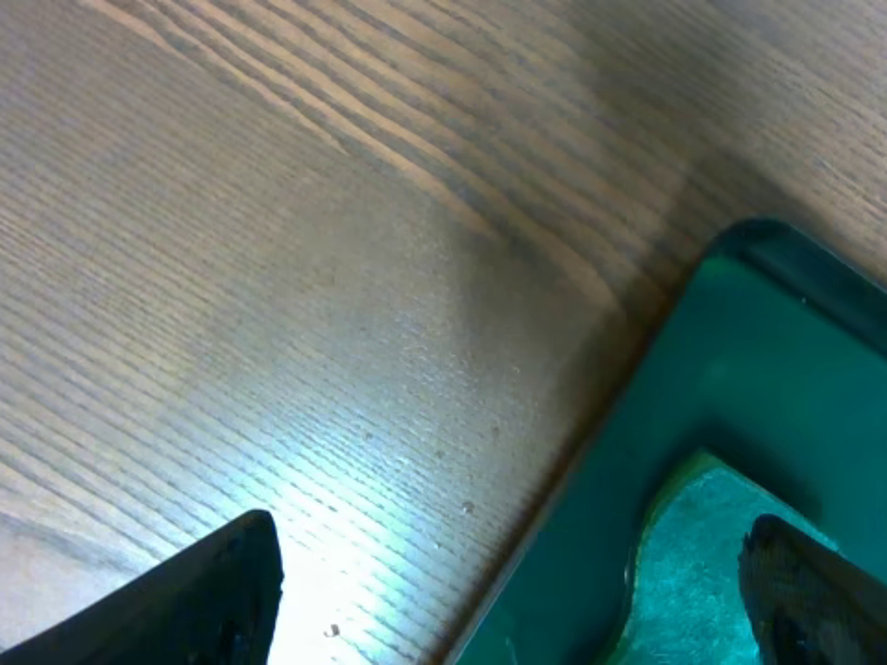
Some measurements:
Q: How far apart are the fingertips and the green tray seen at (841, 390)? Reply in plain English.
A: 22.0 cm away.
